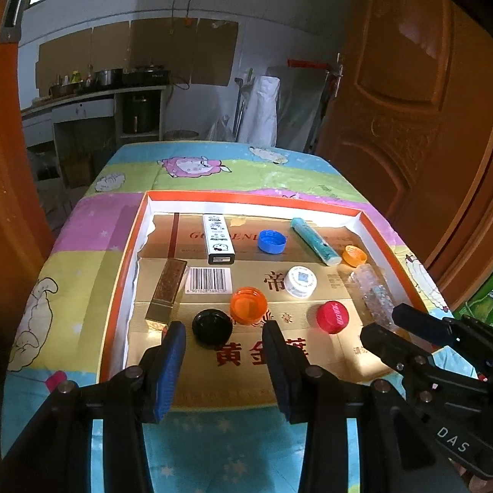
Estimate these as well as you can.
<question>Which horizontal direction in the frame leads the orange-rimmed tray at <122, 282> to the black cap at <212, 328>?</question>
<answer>right</answer>
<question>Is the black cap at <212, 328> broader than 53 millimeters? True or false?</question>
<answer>false</answer>
